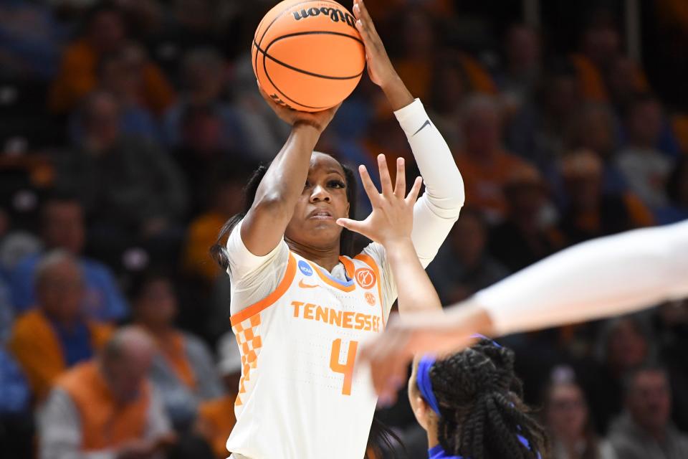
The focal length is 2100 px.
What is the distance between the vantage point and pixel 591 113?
62.8ft

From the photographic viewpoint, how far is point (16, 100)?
680 inches

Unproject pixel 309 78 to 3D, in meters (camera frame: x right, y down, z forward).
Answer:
(-0.12, -0.51, 7.14)

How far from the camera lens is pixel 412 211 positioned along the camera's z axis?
6363 millimetres

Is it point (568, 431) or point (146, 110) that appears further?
point (146, 110)

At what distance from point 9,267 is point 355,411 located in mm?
7522

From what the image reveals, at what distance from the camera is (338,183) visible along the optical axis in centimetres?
772

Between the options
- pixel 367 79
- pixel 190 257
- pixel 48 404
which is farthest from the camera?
pixel 367 79

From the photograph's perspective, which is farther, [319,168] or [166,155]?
[166,155]

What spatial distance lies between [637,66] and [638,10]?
0.89m

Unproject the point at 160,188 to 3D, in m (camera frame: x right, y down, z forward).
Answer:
(-1.41, -0.32, 16.11)

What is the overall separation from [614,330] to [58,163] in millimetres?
4325

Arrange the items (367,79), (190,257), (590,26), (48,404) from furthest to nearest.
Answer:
1. (590,26)
2. (367,79)
3. (190,257)
4. (48,404)

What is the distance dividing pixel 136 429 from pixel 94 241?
266 cm

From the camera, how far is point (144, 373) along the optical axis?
12.9m

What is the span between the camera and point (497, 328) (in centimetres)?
425

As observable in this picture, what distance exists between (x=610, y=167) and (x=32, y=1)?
18.1 feet

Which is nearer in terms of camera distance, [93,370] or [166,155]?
[93,370]

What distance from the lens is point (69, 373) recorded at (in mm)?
12750

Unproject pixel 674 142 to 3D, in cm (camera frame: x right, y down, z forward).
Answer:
(326, -86, 2077)

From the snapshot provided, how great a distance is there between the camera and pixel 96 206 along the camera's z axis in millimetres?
15570

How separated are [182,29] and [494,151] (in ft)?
10.4

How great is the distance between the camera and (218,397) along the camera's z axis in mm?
13984
